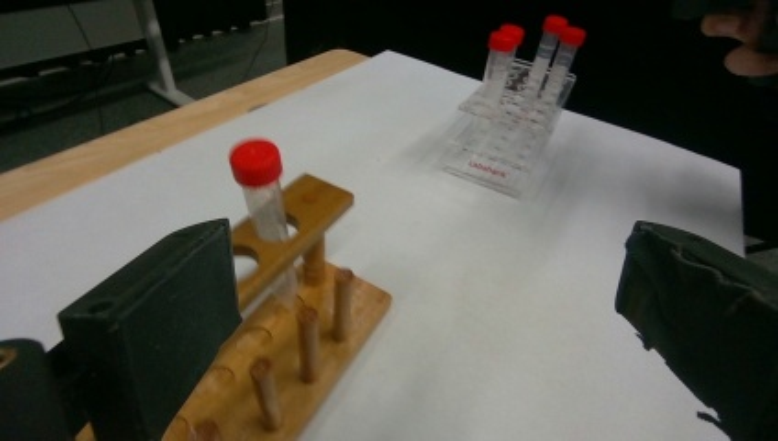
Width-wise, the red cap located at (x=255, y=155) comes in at 20 millimeters.
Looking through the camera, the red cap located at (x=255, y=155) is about 165 millimeters away.
